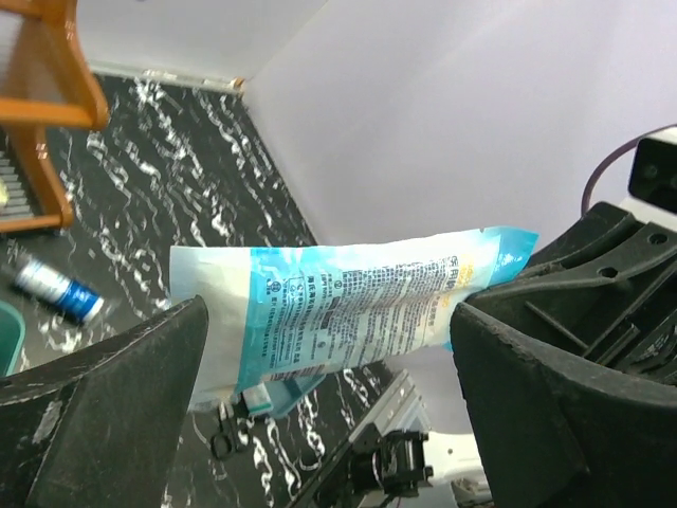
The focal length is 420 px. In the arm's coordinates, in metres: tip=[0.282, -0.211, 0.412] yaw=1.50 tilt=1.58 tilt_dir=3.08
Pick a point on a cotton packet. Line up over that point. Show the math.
Cotton packet: at (297, 311)
Where the gripper would land: (288, 328)
Error right in the image ~ -0.001 m
Error up in the image ~ 0.004 m
Image right, in the arm's axes = (cos(yaw), sin(yaw)) = (cos(1.50), sin(1.50)) = (0.071, 0.997)
Image up, in the arm's axes = (-sin(yaw), cos(yaw)) = (-0.997, 0.071)
Move = error right * image right + error up * image up = -0.001 * (0.071, 0.997) + 0.004 * (-0.997, 0.071) = (-0.004, -0.001) m
New position = tip + move = (0.282, -0.211) + (-0.004, -0.001) = (0.278, -0.212) m
Length of the move = sqrt((-0.004)**2 + (-0.001)**2) = 0.004 m
Lined up to begin with (within 0.02 m)? 0.004 < 0.02, so yes
